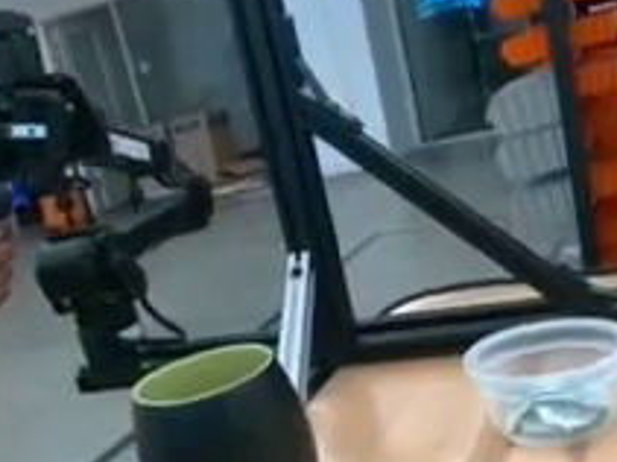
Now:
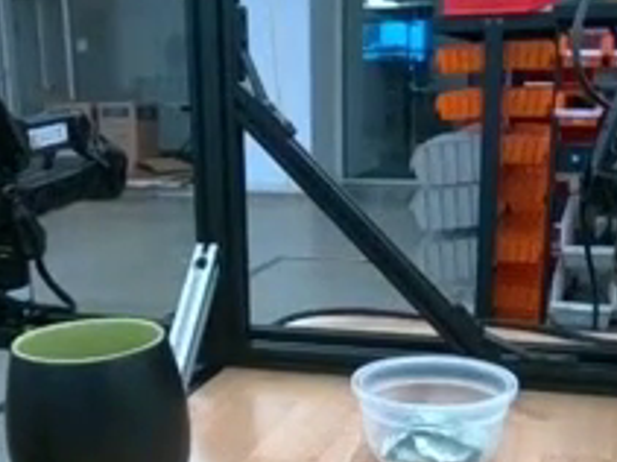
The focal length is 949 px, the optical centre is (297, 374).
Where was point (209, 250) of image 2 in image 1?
[301, 258]
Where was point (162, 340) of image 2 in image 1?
[272, 360]
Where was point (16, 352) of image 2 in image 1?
[138, 397]
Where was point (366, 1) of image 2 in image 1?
out of view
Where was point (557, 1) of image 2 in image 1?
out of view
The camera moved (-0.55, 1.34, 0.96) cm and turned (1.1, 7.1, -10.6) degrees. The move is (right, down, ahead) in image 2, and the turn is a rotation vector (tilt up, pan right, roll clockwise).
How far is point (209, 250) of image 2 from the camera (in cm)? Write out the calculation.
Same point in image 1: (301, 258)
Lens distortion: small
With the camera's turn undone = (301, 258) rotated by (-1.1, -7.1, 10.6) degrees = (203, 268)
Disparity in y = 268 - 250 = 18 px
Pixels from centre = 268 - 374 = -106 px
Depth = (focal length * move down - pixels from centre * move ahead) / disparity = (949 * 1.34 - (-106) * 0.96) / 18 = (1271.66 - (-101.76)) / 18 = 1373.42 / 18 = 76.3 cm
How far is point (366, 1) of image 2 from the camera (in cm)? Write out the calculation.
Same point in image 1: out of view, so can't triangulate
Estimated depth ~ 525.0 cm
